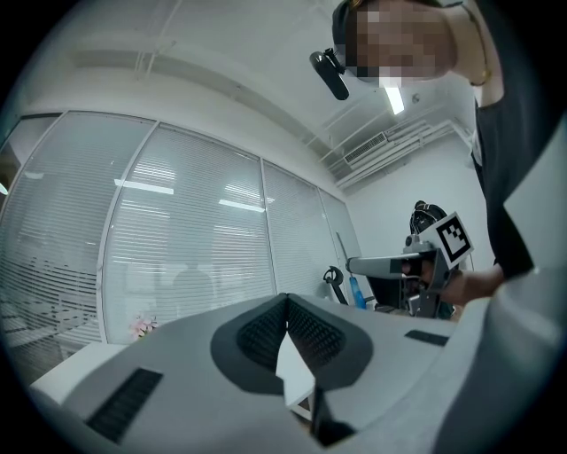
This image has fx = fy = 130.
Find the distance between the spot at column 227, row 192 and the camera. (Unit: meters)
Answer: I'd say 0.97 meters.
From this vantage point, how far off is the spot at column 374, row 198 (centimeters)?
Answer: 242 centimeters, roughly.
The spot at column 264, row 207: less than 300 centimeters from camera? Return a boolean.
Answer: true
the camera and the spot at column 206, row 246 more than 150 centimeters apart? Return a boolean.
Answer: false
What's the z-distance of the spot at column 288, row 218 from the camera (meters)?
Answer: Roughly 1.32 meters.
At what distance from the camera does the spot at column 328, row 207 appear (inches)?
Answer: The depth is 80 inches.
